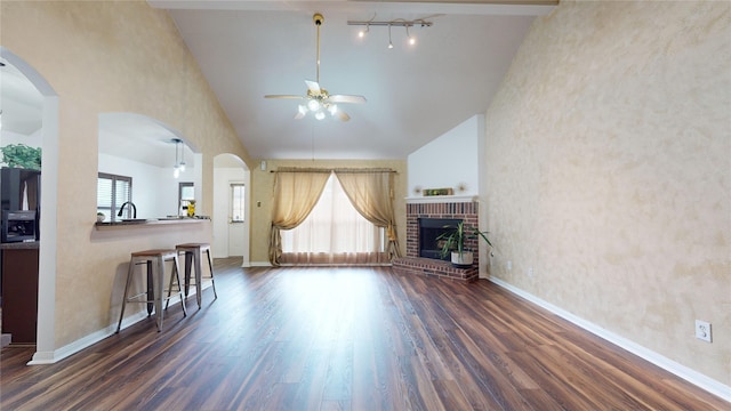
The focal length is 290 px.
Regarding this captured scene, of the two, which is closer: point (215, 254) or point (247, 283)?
point (247, 283)

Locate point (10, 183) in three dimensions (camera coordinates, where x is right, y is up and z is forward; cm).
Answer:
(-407, 26, 338)

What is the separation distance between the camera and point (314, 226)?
6305mm

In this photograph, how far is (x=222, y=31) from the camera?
365 centimetres

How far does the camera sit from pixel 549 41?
3385mm

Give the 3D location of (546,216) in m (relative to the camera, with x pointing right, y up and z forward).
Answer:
(2.11, -0.13, 3.44)

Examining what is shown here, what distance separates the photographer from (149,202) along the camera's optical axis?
695cm

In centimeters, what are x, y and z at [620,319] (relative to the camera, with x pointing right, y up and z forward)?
(217, -96, 250)

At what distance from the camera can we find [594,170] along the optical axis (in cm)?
276

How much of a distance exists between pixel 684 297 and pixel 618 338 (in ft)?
2.27

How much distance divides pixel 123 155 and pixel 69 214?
4.86 metres

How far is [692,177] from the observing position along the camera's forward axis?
1976 mm

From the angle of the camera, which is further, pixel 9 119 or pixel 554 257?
pixel 9 119

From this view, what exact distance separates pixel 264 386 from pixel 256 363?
13.0 inches

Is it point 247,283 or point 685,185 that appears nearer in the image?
point 685,185

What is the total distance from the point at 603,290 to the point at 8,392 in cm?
448

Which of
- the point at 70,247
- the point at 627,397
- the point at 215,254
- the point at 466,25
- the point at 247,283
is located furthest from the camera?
the point at 215,254

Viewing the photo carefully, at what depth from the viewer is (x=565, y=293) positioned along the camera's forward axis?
3141 millimetres

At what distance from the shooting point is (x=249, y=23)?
11.7ft

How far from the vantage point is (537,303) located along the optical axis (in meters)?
3.57

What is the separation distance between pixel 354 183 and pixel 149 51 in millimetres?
3927

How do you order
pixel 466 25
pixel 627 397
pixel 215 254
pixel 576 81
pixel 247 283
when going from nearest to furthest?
pixel 627 397 < pixel 576 81 < pixel 466 25 < pixel 247 283 < pixel 215 254

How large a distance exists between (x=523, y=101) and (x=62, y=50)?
15.4 ft
